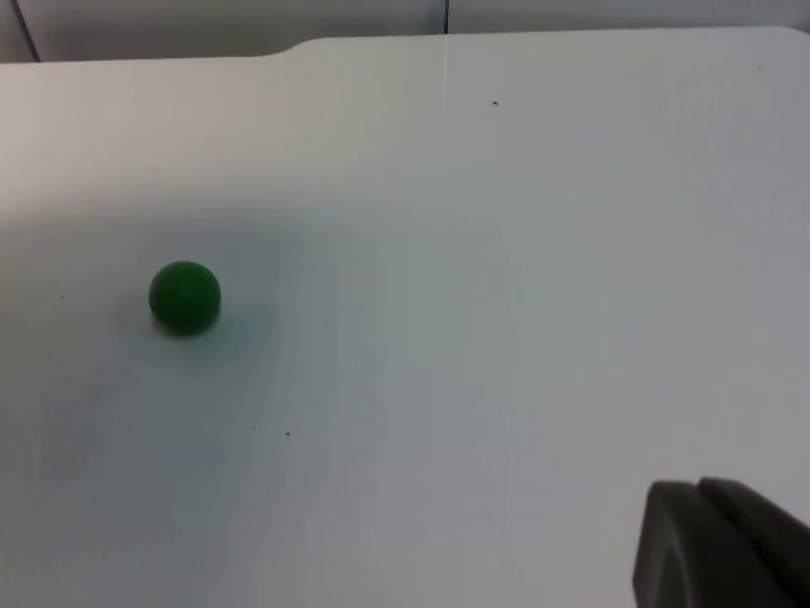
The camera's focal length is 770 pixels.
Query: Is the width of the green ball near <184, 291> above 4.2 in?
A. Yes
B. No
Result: B
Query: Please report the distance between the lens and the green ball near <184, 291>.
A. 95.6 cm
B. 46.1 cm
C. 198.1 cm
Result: B
